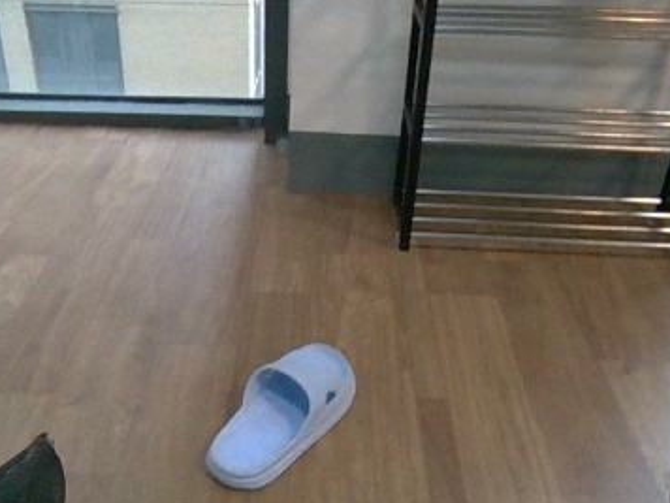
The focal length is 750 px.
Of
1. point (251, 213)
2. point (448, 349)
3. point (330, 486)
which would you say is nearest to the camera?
point (330, 486)

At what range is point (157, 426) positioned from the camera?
32.53 inches

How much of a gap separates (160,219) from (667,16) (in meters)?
0.891

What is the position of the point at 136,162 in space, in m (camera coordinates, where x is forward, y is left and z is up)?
(1.541, 0.408, 0.180)

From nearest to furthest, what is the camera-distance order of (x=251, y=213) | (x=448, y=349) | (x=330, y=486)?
1. (x=330, y=486)
2. (x=448, y=349)
3. (x=251, y=213)

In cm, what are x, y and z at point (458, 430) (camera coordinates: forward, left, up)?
(84.3, -13.9, -20.2)

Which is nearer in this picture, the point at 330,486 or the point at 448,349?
the point at 330,486

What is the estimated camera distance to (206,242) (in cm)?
123.8

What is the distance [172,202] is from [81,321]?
0.406m

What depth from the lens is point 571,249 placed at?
1248 mm

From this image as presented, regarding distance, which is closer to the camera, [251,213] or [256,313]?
[256,313]

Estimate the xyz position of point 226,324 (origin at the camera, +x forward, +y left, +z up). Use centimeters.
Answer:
(101.8, 14.8, -10.1)

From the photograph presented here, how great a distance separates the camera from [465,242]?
49.69 inches

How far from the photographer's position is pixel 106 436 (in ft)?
2.656

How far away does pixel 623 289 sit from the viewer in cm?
113.3

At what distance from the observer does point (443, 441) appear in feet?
2.711

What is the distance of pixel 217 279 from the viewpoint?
113.0 centimetres

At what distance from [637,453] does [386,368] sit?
0.301m

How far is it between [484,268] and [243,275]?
374 mm

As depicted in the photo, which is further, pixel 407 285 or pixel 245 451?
pixel 407 285

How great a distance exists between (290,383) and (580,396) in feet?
1.166

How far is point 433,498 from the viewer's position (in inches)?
29.59

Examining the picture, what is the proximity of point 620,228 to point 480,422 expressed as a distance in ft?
1.856
